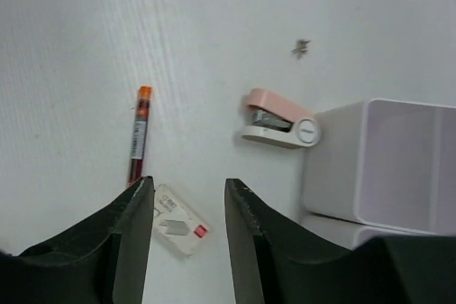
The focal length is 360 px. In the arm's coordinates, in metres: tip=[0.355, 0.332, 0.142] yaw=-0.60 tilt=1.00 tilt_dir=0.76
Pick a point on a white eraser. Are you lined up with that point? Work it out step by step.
White eraser: pixel (177, 223)
Going straight down, the gripper lands at: (136, 181)
Offset right in the picture ≈ 0.030 m
Offset up in the picture ≈ -0.032 m
Picture right, in the arm's axes = (cos(yaw), sin(yaw)) = (cos(-0.60), sin(-0.60)) = (0.825, -0.565)
Picture up, in the arm's axes = (-sin(yaw), cos(yaw)) = (0.565, 0.825)
Move = offset right * picture right + offset up * picture up = 0.030 * (0.825, -0.565) + (-0.032) * (0.565, 0.825) = (0.007, -0.043) m
Target = tip + move = (0.355, 0.332) + (0.007, -0.043) = (0.362, 0.289) m
Length of the move = sqrt(0.007^2 + (-0.043)^2) = 0.044 m
Lined up (within 0.02 m)? 0.044 >= 0.02, so no
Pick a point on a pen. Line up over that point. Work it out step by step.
Pen: pixel (143, 100)
Going straight down, the gripper lands at: (136, 181)
Offset right in the picture ≈ 0.004 m
Offset up in the picture ≈ 0.065 m
Picture right, in the arm's axes = (cos(yaw), sin(yaw)) = (cos(-0.60), sin(-0.60)) = (0.825, -0.565)
Picture up, in the arm's axes = (-sin(yaw), cos(yaw)) = (0.565, 0.825)
Move = offset right * picture right + offset up * picture up = 0.004 * (0.825, -0.565) + 0.065 * (0.565, 0.825) = (0.040, 0.051) m
Target = tip + move = (0.355, 0.332) + (0.040, 0.051) = (0.395, 0.383) m
Length of the move = sqrt(0.040^2 + 0.051^2) = 0.065 m
Lined up before moving (within 0.02 m)? 0.065 >= 0.02, so no
